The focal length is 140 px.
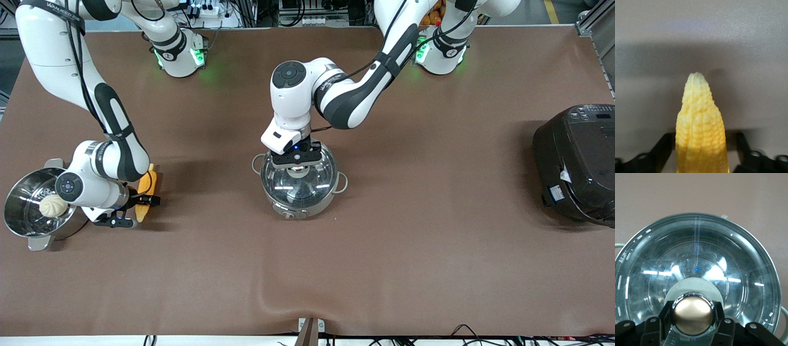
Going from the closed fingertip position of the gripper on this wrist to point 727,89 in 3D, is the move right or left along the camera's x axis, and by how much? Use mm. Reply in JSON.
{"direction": "right", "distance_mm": 22}

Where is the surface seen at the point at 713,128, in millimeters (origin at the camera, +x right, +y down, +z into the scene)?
(9, 32, 105)

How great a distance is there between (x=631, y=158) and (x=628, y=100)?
67mm

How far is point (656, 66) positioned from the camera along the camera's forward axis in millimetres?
131

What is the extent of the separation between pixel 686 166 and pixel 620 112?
0.087m

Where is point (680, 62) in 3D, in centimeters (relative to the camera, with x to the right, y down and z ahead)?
(-1.9, -2.2, 12.8)

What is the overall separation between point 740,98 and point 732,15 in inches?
2.94

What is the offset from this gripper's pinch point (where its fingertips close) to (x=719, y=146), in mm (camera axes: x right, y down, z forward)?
(11, -13, -56)

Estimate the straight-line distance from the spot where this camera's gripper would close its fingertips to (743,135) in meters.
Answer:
0.047

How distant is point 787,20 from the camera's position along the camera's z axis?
0.368 feet

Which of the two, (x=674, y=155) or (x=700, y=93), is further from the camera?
(x=674, y=155)

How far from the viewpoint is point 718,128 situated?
108 mm

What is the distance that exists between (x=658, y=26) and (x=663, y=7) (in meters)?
0.016

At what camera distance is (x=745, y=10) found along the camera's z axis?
113mm

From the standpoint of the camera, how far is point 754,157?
10.1 centimetres

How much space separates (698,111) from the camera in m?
0.104

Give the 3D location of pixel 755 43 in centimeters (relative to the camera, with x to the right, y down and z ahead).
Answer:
(4.8, -3.8, 11.9)

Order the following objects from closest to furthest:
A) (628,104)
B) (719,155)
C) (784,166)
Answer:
1. (784,166)
2. (719,155)
3. (628,104)

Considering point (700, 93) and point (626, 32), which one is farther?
point (626, 32)

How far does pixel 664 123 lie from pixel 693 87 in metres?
0.062

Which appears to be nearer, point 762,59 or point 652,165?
point 652,165

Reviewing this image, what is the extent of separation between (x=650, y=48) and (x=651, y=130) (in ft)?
0.270

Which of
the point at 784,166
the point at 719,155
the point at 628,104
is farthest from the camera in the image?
the point at 628,104

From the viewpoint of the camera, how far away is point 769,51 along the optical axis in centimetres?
12.0

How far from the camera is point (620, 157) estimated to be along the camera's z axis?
159 mm

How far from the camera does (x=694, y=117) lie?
104 millimetres
